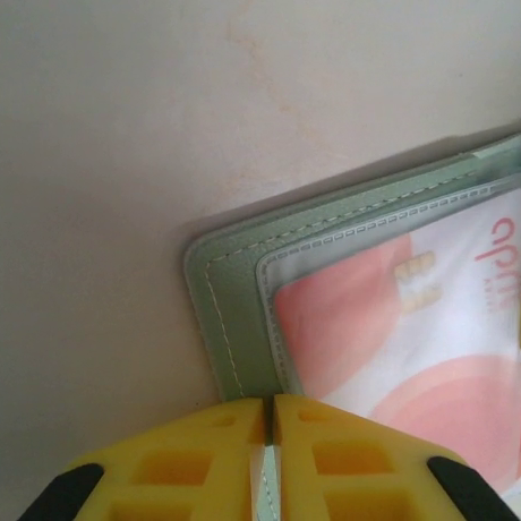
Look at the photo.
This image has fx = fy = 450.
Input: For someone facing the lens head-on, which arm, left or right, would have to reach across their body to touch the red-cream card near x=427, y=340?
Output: Right.
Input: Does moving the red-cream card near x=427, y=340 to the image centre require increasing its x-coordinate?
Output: No.
